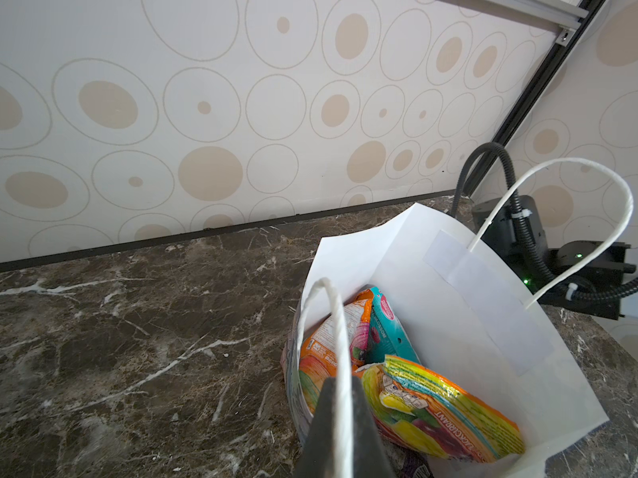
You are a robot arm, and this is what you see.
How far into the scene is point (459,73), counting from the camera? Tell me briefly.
Roughly 21.4 in from the viewpoint.
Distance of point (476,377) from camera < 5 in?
no
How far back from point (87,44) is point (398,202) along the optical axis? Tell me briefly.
16.1 in behind.
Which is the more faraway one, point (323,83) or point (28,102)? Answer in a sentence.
Point (323,83) is deeper.
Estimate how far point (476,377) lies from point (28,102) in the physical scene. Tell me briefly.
approx 22.1 in
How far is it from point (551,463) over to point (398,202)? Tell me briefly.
About 22.0 in apart.
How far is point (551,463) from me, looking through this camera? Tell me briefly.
Roughly 14.3 in.
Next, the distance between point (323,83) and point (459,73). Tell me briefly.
Straight line: 12.4 in.
